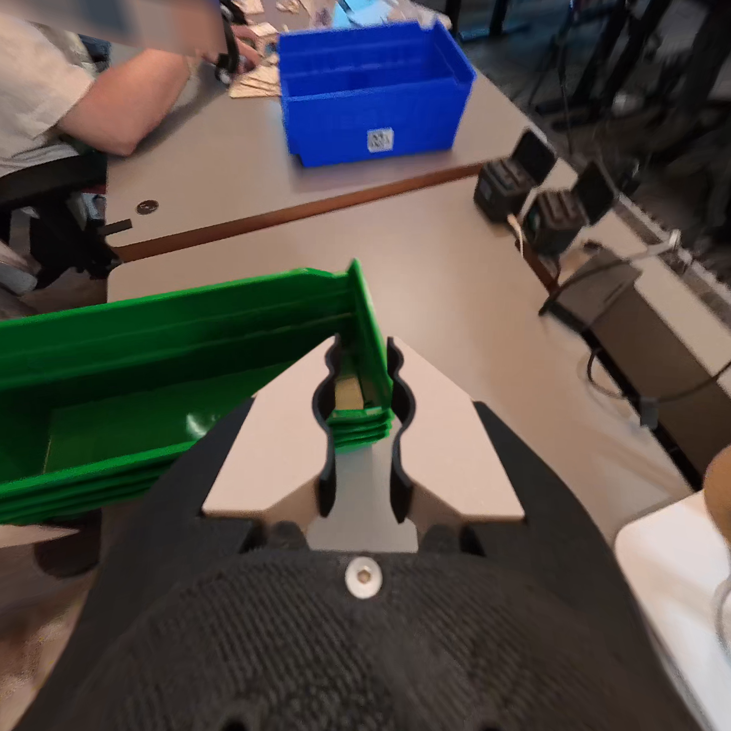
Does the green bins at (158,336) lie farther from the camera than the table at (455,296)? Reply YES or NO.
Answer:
NO.
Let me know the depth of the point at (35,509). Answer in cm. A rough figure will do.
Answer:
From where the picture was taken, the point at (35,509) is about 20 cm away.
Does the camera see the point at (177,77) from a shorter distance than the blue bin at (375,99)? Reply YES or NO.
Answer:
NO.
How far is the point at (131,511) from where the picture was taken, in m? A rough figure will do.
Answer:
Measured from the camera, the point at (131,511) is 0.31 m away.
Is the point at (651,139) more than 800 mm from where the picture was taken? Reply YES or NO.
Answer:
YES.
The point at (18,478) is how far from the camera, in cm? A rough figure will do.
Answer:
The camera sees the point at (18,478) at a depth of 24 cm.
